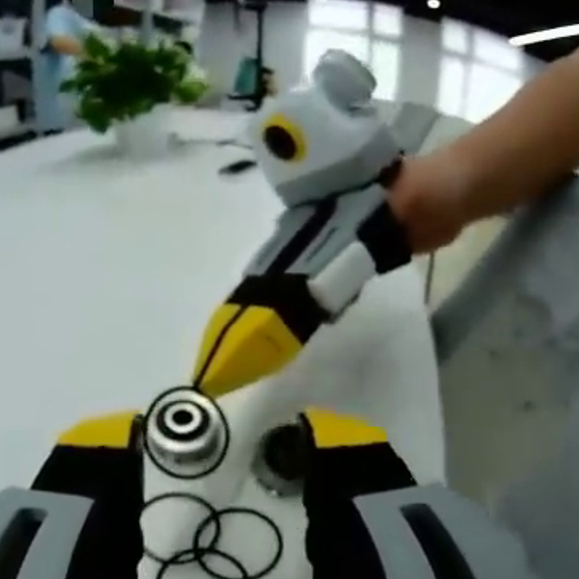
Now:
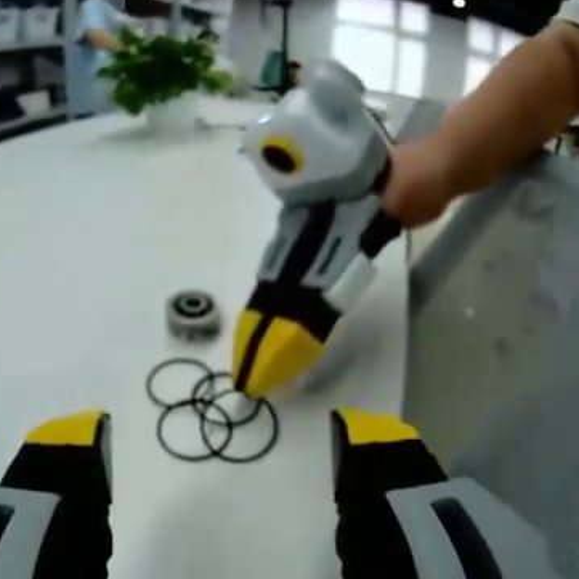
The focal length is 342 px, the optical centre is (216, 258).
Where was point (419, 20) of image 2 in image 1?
[393, 22]
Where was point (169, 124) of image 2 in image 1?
[139, 142]
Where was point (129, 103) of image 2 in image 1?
[95, 120]
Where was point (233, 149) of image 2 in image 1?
[212, 168]
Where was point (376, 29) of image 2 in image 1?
[349, 33]
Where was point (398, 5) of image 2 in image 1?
[371, 8]
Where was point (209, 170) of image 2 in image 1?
[186, 198]
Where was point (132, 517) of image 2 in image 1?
out of view
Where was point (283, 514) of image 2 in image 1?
out of view
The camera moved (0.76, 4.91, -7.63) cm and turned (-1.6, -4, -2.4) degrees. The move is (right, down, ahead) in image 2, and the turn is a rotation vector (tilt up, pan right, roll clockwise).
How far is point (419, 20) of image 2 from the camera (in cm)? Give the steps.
In image 1: (393, 22)
Lens distortion: too large to triangulate
Estimated depth ~ 343.7 cm
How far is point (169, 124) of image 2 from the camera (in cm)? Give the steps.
In image 1: (139, 142)
Lens distortion: too large to triangulate
Estimated depth ~ 86.4 cm
